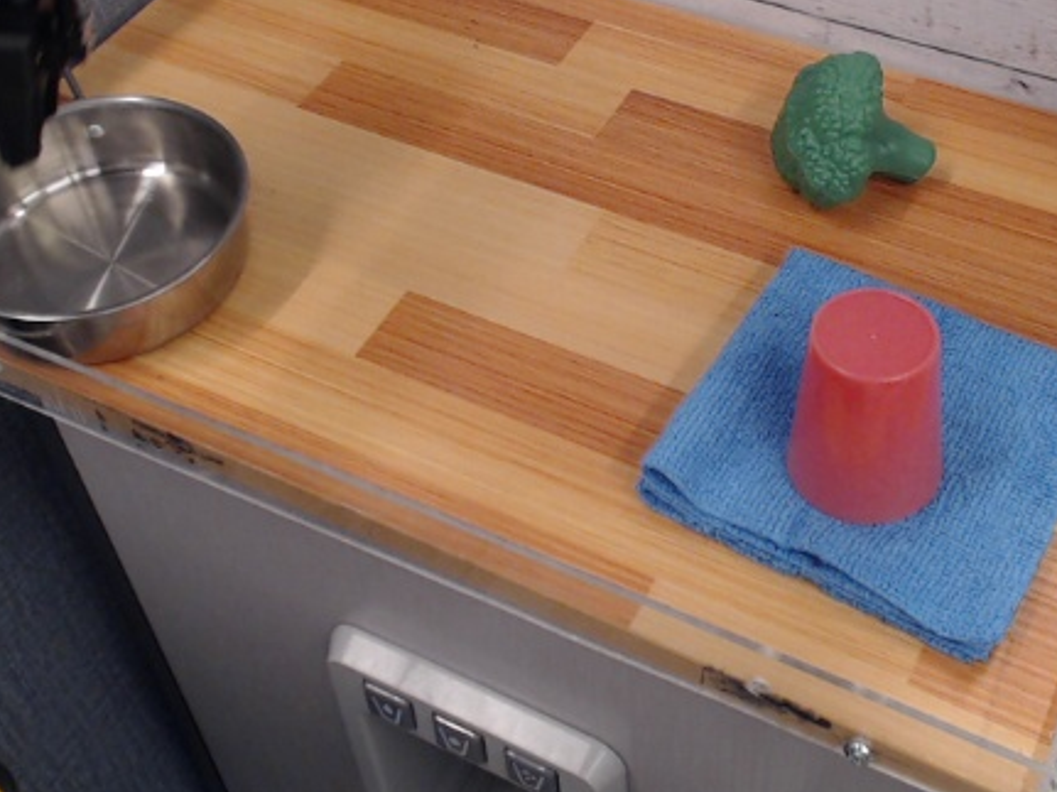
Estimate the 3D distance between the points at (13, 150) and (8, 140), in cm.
0.4
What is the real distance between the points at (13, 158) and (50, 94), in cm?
2.4
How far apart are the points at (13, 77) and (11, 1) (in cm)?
2.1
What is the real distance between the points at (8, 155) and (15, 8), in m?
0.049
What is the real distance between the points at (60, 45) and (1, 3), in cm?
1.8
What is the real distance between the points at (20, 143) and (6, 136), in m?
0.004
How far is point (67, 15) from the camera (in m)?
0.412
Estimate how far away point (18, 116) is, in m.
0.423
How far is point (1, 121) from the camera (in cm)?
42.4
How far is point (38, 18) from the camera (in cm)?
41.5
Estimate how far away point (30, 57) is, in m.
0.411
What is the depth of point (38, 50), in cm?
41.7
